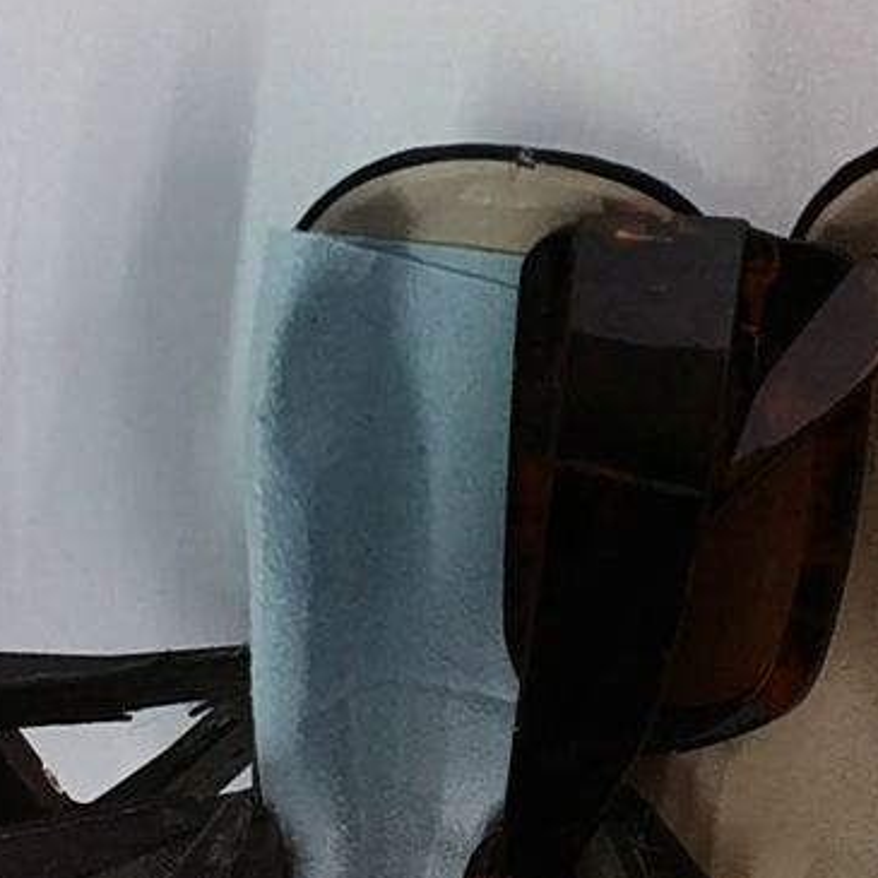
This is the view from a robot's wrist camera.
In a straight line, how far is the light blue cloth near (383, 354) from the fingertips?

The light blue cloth near (383, 354) lies roughly 5.8 centimeters from the fingertips.

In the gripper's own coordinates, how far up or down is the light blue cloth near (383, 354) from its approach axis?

In the gripper's frame, the vertical correction needed to align with the light blue cloth near (383, 354) is 5.6 centimeters up.

